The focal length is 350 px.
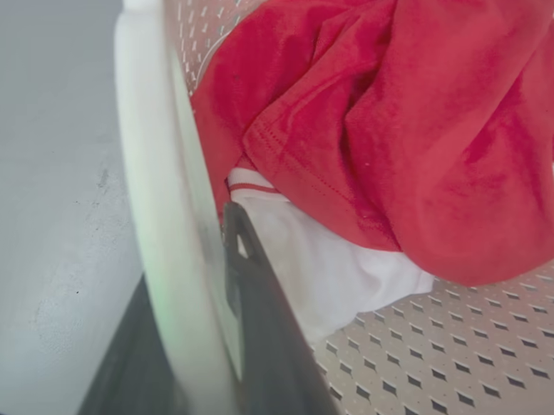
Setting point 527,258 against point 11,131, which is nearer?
point 527,258

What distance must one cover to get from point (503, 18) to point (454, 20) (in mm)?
31

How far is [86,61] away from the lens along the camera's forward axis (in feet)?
1.082

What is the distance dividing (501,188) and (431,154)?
0.056 metres

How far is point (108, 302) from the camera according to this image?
14.18 inches

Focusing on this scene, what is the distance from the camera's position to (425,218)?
0.188 metres

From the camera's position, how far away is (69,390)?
363 millimetres

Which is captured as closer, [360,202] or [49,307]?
[360,202]

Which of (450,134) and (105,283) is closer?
(450,134)

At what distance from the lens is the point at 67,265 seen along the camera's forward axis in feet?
1.131

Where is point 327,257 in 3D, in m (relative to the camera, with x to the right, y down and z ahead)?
(0.025, 0.026, 0.190)

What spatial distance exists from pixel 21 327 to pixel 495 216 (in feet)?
1.424

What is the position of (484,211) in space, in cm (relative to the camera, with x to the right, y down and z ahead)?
(10.9, 0.2, 20.2)

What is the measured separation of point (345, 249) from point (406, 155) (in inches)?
2.24

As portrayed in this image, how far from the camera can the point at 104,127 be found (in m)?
0.341

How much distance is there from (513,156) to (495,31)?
0.067m

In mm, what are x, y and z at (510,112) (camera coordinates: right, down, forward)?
(125, -52, 205)

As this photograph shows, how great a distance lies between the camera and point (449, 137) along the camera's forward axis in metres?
0.182

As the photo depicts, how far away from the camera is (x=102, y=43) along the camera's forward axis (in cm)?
33.1

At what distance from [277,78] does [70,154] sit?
25.8cm

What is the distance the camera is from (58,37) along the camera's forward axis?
0.318m
